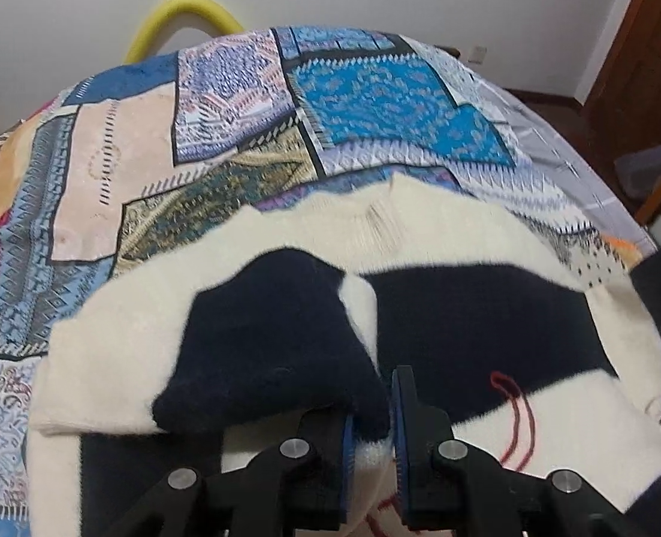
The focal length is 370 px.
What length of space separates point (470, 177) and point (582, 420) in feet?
0.92

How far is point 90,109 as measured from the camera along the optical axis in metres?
0.44

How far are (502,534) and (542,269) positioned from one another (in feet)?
0.85

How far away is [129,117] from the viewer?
44.6cm

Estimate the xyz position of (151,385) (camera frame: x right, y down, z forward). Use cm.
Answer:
(-9.3, 5.8, 16.6)

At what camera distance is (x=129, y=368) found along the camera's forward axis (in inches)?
6.79

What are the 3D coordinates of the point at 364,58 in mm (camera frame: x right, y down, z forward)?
(45, -335, 518)

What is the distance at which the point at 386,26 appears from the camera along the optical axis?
1.25 metres

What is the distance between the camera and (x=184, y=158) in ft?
1.39

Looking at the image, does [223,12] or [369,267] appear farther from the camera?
[223,12]

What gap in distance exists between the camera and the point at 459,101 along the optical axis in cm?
46.8

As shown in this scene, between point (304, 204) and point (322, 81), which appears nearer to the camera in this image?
point (304, 204)

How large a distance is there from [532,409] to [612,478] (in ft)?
0.22

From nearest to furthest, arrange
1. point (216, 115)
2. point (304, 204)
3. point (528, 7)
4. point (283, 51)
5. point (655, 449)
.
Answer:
point (655, 449) → point (304, 204) → point (216, 115) → point (283, 51) → point (528, 7)

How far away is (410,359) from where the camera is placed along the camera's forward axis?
0.19 metres

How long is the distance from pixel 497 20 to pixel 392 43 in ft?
4.11

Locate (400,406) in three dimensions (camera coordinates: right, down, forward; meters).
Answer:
(0.018, 0.037, 0.094)

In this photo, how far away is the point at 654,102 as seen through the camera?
119.3 cm

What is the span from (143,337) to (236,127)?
347 mm

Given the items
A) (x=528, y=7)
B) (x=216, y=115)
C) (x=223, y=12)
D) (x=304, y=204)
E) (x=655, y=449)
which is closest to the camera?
(x=655, y=449)

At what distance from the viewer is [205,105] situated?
0.46 metres

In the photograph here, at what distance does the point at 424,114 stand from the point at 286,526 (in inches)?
20.15

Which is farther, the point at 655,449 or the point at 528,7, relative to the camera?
the point at 528,7
